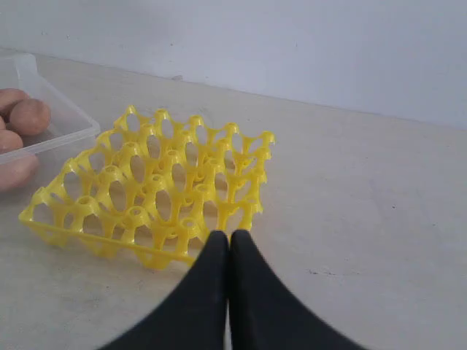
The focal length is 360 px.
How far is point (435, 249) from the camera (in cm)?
38.4
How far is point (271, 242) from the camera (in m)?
0.365
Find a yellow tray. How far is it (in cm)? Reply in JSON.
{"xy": [136, 213], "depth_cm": 32.7}
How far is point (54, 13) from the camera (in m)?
0.672
